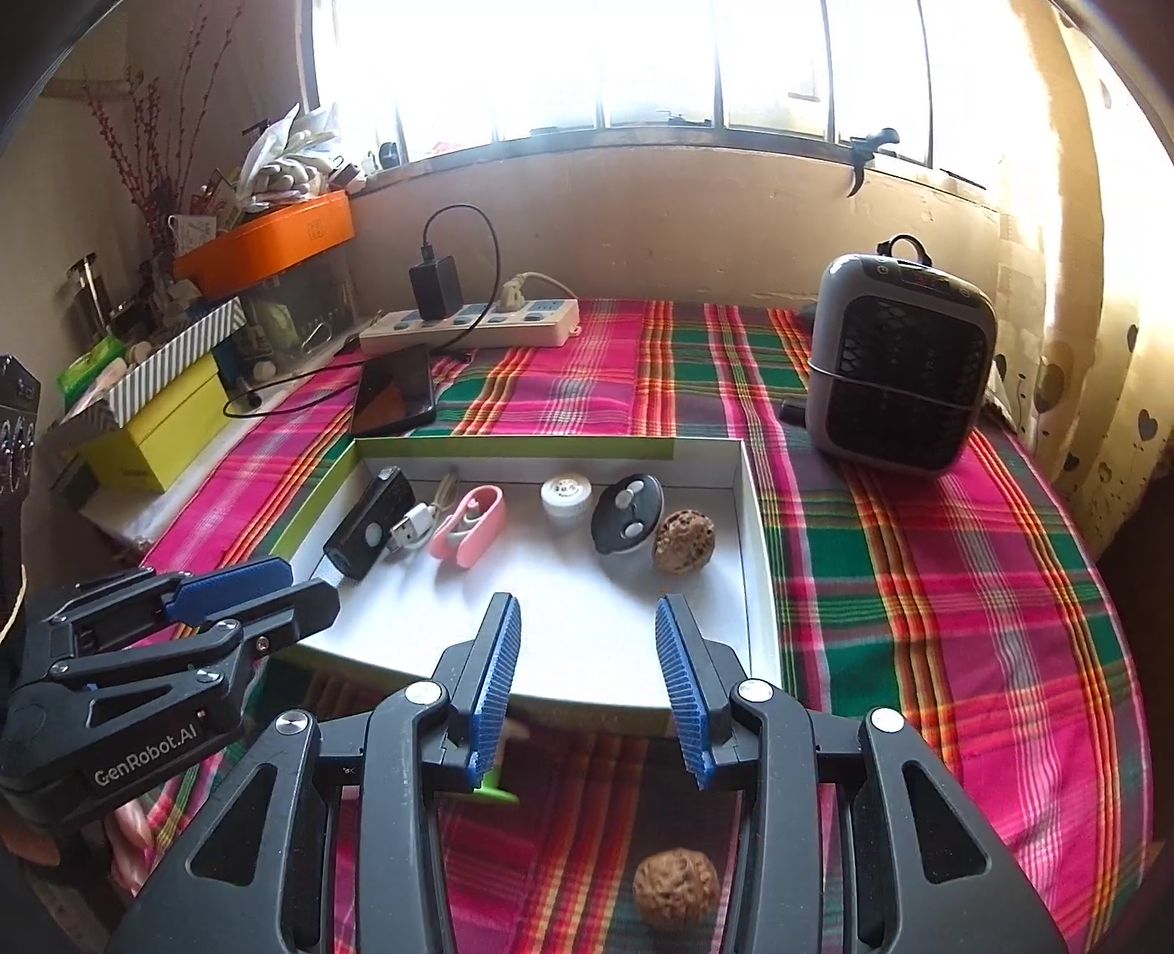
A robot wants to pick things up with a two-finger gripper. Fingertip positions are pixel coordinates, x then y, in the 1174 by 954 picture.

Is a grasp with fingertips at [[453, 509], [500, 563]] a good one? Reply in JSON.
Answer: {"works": true}

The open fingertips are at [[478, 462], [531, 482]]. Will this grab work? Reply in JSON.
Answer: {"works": false, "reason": "misses"}

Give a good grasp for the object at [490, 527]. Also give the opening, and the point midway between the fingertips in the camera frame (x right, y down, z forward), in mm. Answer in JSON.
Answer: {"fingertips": [[454, 503], [526, 537]], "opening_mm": 55, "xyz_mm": [-53, 15, 247]}

